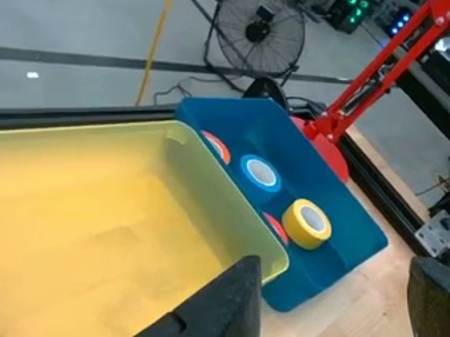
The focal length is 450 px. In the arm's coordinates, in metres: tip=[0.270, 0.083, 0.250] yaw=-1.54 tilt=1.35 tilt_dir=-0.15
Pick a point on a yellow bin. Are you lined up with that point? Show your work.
Yellow bin: at (53, 243)
Where the gripper would land, going straight down: below the image
Offset right in the image ≈ -0.058 m
Offset up in the image ≈ 0.185 m
Image right, in the arm's axes = (cos(yaw), sin(yaw)) = (cos(-1.54), sin(-1.54)) = (0.031, -1.000)
Image up, in the arm's axes = (-sin(yaw), cos(yaw)) = (1.000, 0.031)
Move = offset right × image right + offset up × image up = -0.058 × (0.031, -1.000) + 0.185 × (1.000, 0.031) = (0.183, 0.064) m
New position = tip + move = (0.270, 0.083) + (0.183, 0.064) = (0.453, 0.147) m
Length of the move = √(0.183² + 0.064²) = 0.194 m
Lined up (within 0.02 m)? 0.194 ≥ 0.02, so no
